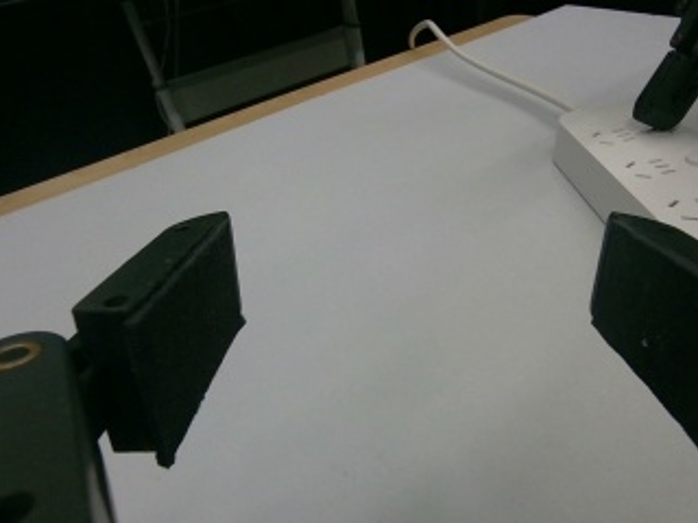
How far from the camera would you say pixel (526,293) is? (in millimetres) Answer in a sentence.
The camera sees pixel (526,293) at a depth of 241 mm.

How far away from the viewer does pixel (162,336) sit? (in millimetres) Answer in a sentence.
Pixel (162,336) lies at roughly 77 mm from the camera.

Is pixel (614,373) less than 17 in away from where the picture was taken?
yes

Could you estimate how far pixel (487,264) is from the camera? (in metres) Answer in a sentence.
The depth of pixel (487,264) is 0.264 m.

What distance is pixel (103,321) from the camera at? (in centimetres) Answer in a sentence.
Along the camera's viewing axis, pixel (103,321) is 7.0 cm out.

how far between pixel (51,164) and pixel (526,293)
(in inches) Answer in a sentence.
The real-world distance between pixel (51,164) and pixel (526,293) is approximately 73.4 in.

